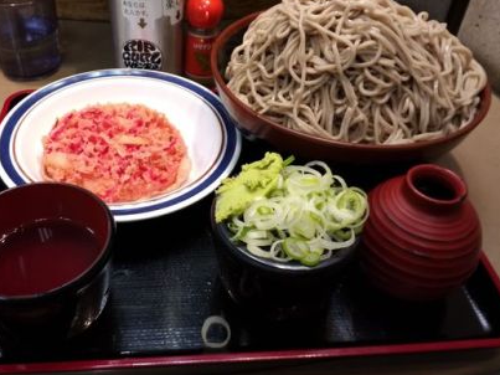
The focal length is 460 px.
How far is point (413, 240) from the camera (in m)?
0.273
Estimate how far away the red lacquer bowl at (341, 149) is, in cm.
32.8
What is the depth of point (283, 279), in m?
0.260
